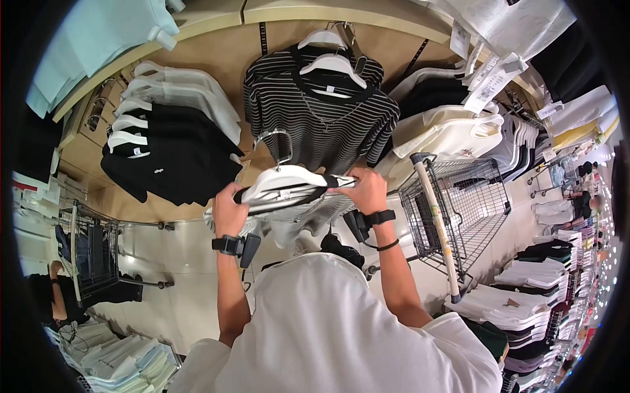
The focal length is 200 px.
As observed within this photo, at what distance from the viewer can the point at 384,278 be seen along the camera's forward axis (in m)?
0.388

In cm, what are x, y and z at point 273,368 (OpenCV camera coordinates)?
(-5.1, 19.4, 15.2)

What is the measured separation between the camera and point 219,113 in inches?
22.83

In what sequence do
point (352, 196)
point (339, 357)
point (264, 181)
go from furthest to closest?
point (352, 196), point (264, 181), point (339, 357)

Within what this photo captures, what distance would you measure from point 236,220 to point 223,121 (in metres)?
0.436

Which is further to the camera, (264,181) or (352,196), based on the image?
(352,196)

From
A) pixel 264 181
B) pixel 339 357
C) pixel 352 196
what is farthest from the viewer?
pixel 352 196

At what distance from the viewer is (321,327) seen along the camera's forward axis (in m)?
0.229

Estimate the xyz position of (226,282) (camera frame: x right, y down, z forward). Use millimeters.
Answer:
(-178, 172, 327)

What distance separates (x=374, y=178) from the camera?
39.2 centimetres

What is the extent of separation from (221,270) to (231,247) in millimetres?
54

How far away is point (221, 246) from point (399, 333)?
1.051 ft

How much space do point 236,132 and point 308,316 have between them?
0.708 m

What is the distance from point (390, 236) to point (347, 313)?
0.187 metres

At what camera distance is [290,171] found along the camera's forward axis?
13.09 inches

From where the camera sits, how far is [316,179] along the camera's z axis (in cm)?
37.4

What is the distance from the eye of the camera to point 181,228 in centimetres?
121.6

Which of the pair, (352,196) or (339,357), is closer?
(339,357)

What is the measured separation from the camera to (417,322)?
269 mm

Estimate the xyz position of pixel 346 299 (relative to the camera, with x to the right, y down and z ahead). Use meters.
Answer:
(0.044, 0.179, 0.300)

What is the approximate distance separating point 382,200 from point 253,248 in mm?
278

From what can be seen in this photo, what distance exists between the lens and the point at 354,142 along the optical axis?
29.92 inches
